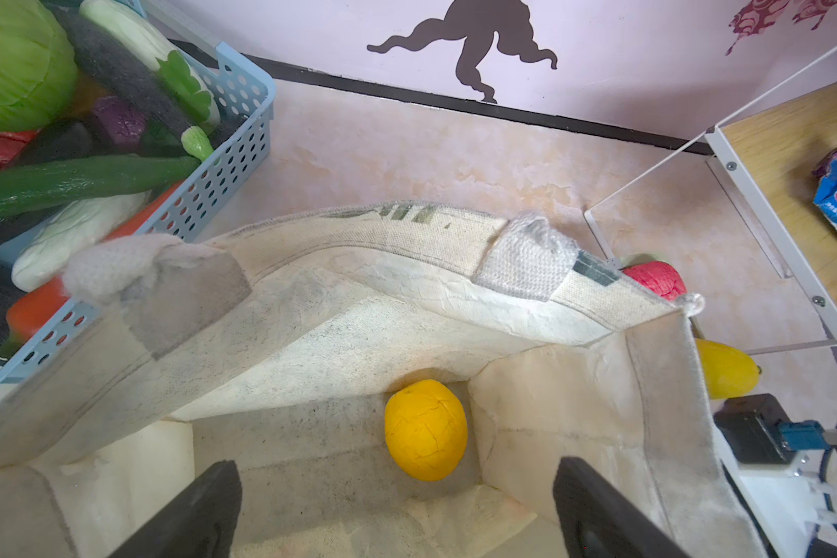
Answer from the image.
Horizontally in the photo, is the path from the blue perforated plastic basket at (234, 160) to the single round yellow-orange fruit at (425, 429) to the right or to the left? Right.
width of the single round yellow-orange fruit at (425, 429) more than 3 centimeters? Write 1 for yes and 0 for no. 1
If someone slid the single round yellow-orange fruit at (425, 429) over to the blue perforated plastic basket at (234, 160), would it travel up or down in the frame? Up.
